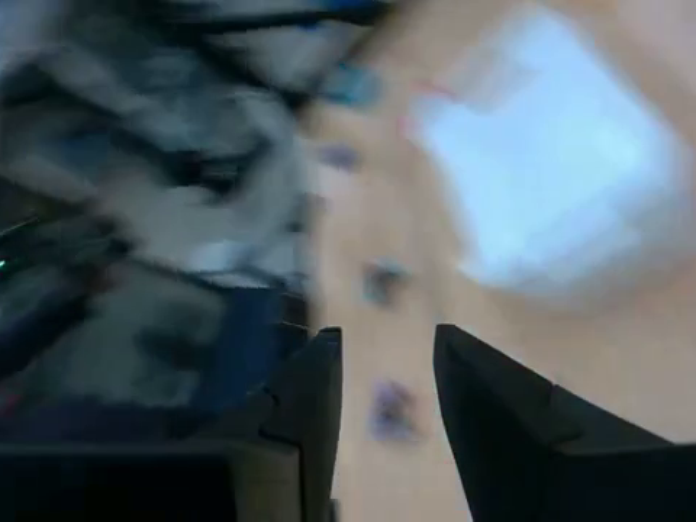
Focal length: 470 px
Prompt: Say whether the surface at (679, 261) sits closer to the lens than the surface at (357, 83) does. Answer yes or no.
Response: Yes

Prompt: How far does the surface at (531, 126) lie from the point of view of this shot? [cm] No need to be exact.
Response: Roughly 42 centimetres

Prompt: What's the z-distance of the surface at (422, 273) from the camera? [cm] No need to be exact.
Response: Roughly 48 centimetres

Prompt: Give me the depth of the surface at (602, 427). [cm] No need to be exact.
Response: Roughly 6 centimetres

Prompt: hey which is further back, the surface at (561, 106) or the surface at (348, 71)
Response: The surface at (348, 71)

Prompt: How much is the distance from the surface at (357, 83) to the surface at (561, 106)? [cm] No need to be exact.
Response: Roughly 46 centimetres

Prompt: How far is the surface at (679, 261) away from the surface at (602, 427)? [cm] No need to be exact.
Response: Roughly 29 centimetres

